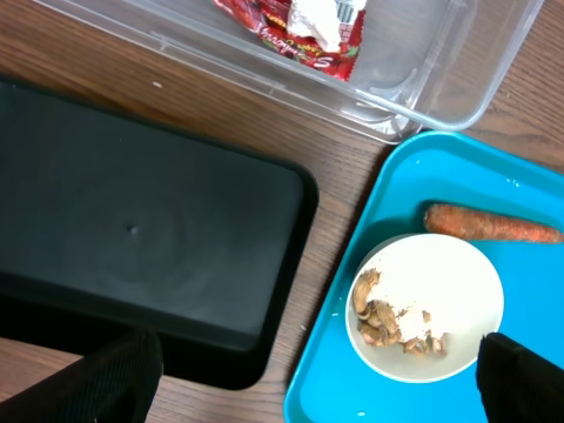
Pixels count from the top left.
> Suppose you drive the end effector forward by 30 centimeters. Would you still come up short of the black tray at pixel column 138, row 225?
no
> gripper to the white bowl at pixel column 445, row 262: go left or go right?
right
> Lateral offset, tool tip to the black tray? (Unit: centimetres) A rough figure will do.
left by 15 centimeters
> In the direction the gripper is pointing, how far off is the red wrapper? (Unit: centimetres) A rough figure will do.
21 centimeters
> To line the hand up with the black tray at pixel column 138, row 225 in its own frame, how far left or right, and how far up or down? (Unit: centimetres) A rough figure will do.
left by 15 centimeters / down by 7 centimeters
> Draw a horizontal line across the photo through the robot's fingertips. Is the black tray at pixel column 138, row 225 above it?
yes
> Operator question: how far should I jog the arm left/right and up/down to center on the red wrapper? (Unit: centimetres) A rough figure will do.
left by 4 centimeters / up by 8 centimeters
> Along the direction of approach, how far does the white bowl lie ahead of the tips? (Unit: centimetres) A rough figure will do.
18 centimeters
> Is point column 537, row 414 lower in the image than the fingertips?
yes
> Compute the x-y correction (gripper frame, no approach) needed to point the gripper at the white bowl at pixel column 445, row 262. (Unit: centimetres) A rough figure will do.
right by 10 centimeters / down by 10 centimeters
